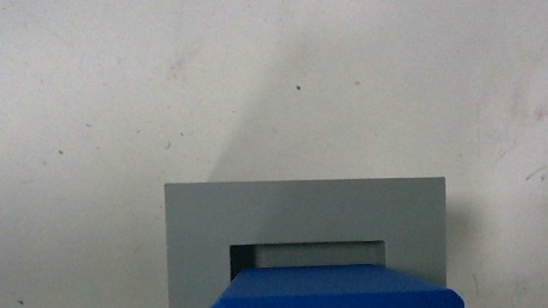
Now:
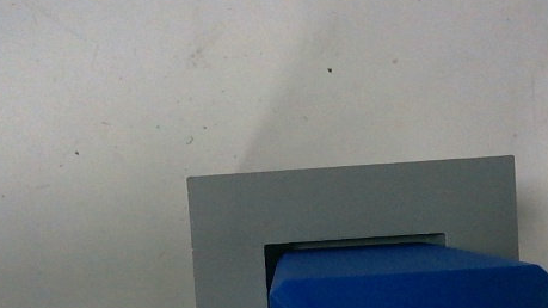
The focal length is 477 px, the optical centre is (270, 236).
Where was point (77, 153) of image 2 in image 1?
[60, 152]
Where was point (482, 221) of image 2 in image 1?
[417, 232]
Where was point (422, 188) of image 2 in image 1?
[367, 202]
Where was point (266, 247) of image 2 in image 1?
[232, 248]
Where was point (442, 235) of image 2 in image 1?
[383, 243]
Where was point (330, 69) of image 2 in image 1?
[298, 87]
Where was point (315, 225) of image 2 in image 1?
[275, 230]
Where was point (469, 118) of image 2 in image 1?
[421, 138]
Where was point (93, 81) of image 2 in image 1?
[79, 86]
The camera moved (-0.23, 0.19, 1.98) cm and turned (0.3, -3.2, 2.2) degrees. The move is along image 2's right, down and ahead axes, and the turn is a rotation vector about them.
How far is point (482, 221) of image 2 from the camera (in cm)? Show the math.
Match in image 1: (417, 232)
Lens distortion: small
Without the rotation = (417, 232) rotated by (-0.3, 3.2, -2.2) degrees = (446, 228)
Disparity in x = 446 - 482 = -36 px
Pixels from centre = 446 - 270 = 176 px
Depth = (focal length * move right - pixels from centre * move ahead) / disparity = (477 * (-0.23) - 176 * 1.98) / (-36) = (-109.71 - 348.48) / (-36) = -458.19 / (-36) = 12.7 cm
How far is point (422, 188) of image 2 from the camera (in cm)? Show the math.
Match in image 1: (367, 202)
Lens distortion: small
Without the rotation = (367, 202) rotated by (-0.3, 3.2, -2.2) degrees = (394, 200)
Disparity in x = 394 - 422 = -28 px
Pixels from centre = 394 - 270 = 124 px
Depth = (focal length * move right - pixels from centre * move ahead) / disparity = (477 * (-0.23) - 124 * 1.98) / (-28) = (-109.71 - 245.52) / (-28) = -355.23 / (-28) = 12.7 cm
